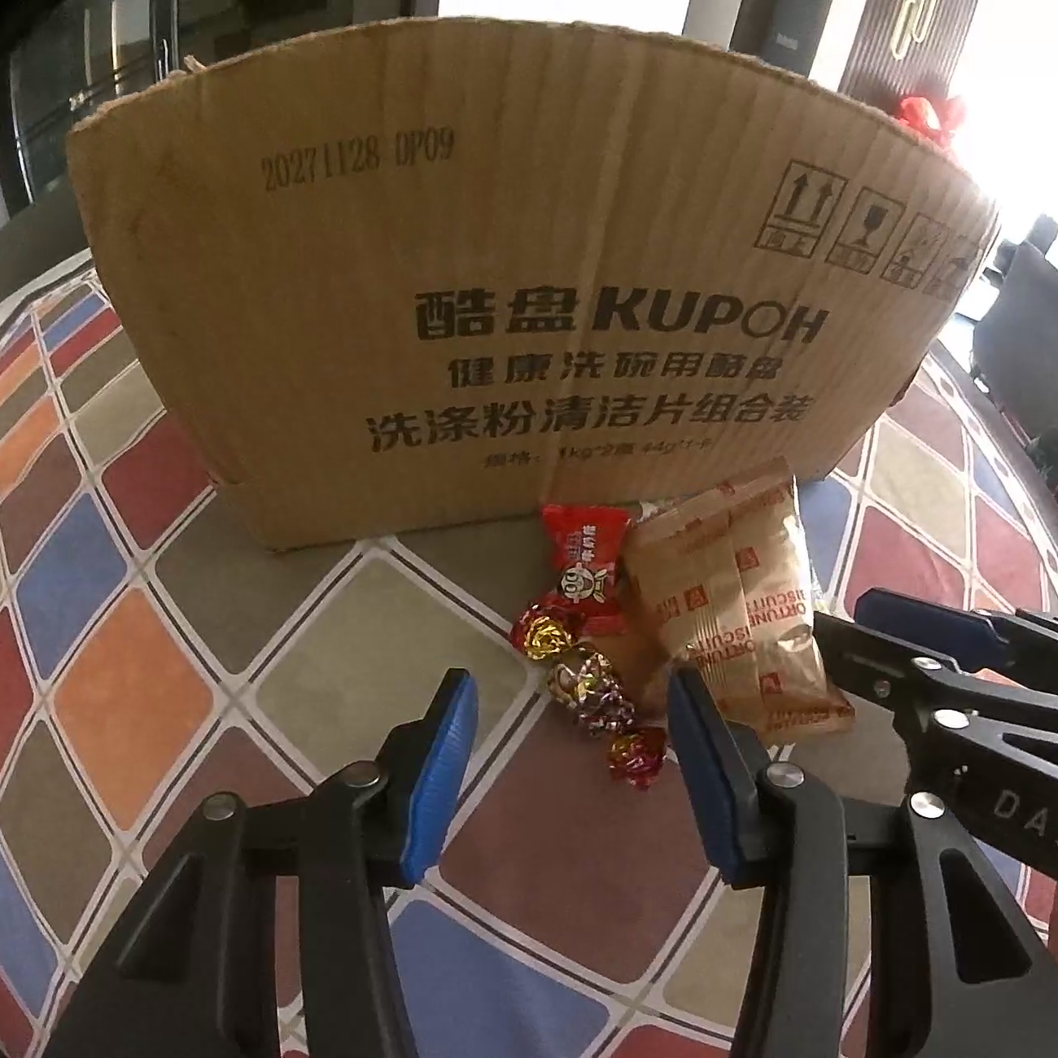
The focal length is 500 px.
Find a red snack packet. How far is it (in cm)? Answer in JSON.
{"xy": [588, 534], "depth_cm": 15.8}
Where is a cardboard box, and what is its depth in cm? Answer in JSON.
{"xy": [439, 269], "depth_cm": 8.1}
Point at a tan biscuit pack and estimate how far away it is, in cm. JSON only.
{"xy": [720, 567], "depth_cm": 13.3}
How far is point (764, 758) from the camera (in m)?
0.082
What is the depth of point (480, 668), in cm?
14.6
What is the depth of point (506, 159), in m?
0.064
